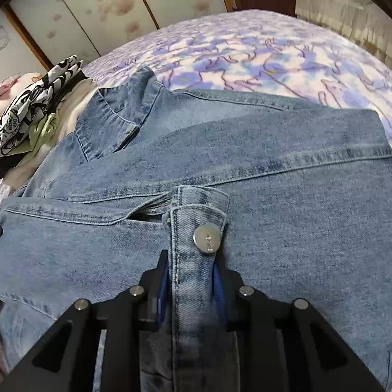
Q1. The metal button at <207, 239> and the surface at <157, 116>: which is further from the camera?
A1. surface at <157, 116>

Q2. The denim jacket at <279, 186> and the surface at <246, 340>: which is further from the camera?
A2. denim jacket at <279, 186>

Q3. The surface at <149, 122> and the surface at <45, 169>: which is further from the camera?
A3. surface at <45, 169>

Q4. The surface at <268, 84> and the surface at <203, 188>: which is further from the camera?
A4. surface at <268, 84>

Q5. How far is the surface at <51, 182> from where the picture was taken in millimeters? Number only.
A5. 211

